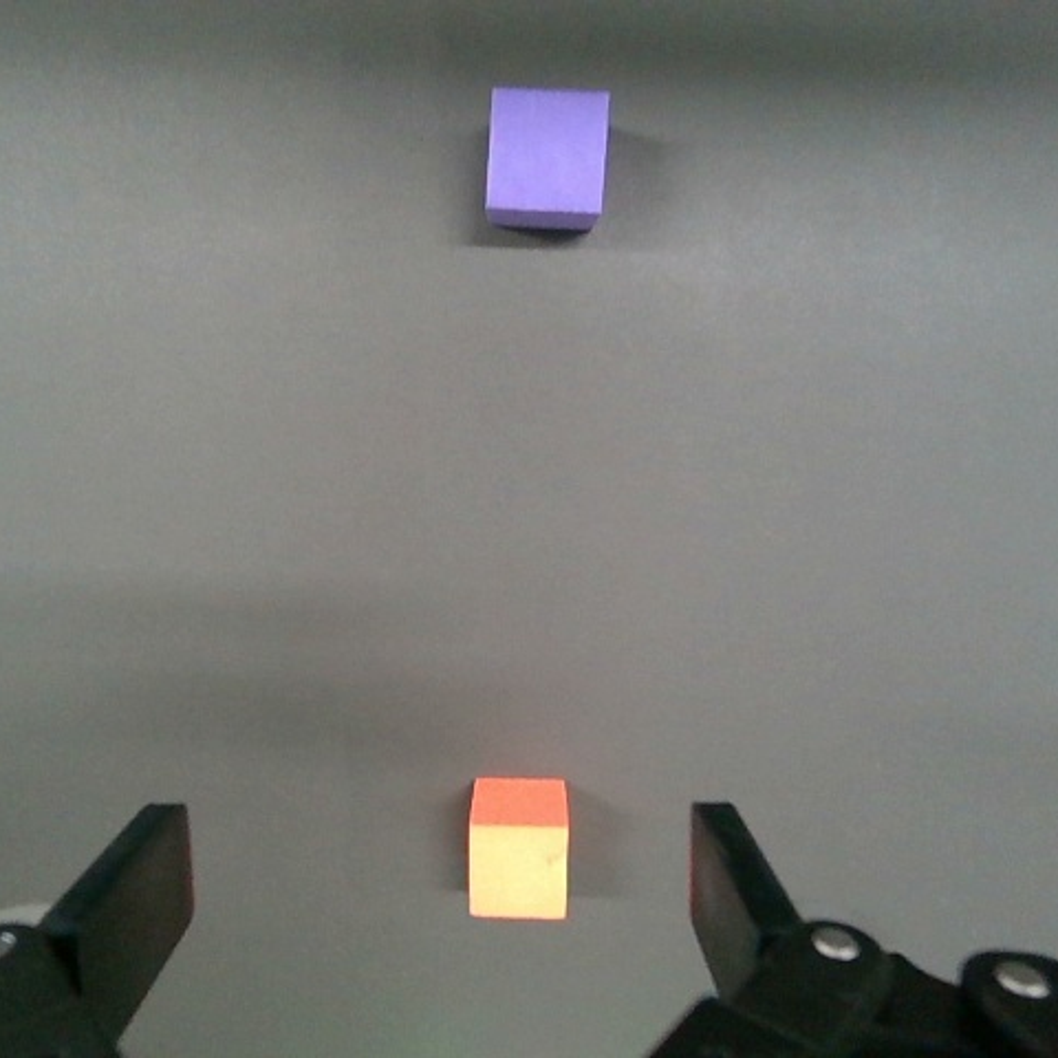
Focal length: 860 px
the purple block @ (545, 131) how wide
In inches, please. Reply in plain English.
Answer:
Edge to edge, the purple block @ (545, 131) spans 2.3 in.
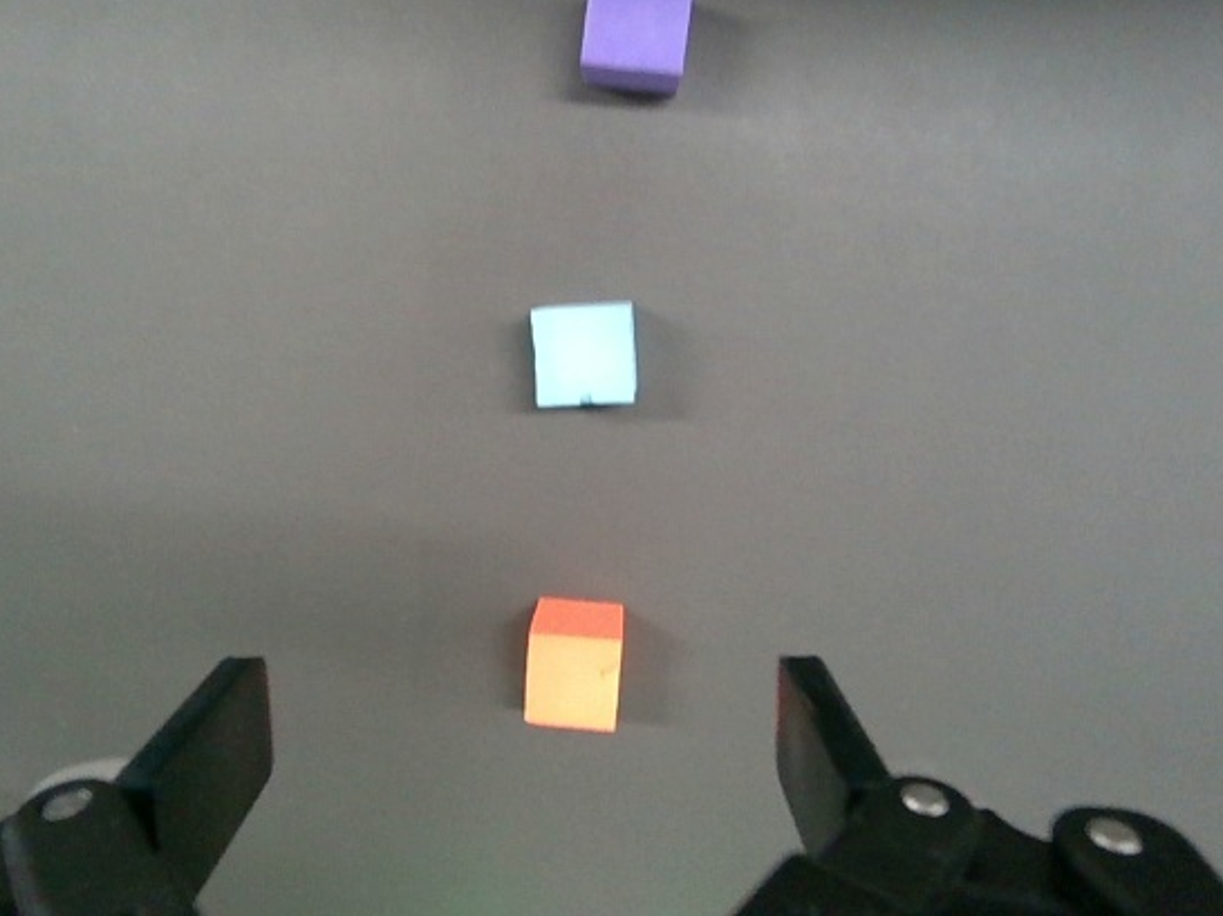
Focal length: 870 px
the orange block @ (574, 634) how wide
In inches, please. Reply in plain English.
Answer:
Edge to edge, the orange block @ (574, 634) spans 2.3 in.
